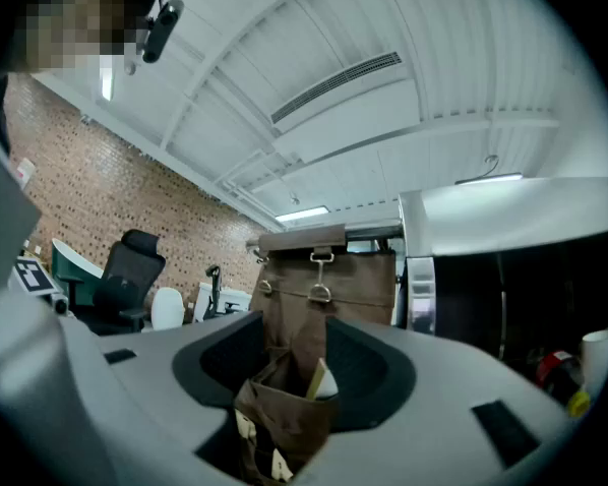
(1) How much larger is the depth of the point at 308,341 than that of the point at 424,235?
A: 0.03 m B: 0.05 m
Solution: B
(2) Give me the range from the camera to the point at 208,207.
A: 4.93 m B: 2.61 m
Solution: B
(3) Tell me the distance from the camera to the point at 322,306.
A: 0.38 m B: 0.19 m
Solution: B
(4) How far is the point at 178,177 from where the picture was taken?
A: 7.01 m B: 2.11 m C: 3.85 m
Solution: B
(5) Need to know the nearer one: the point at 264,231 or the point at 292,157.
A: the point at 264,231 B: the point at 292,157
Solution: B
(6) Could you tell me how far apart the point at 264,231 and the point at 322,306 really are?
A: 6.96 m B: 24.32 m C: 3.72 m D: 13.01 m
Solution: C
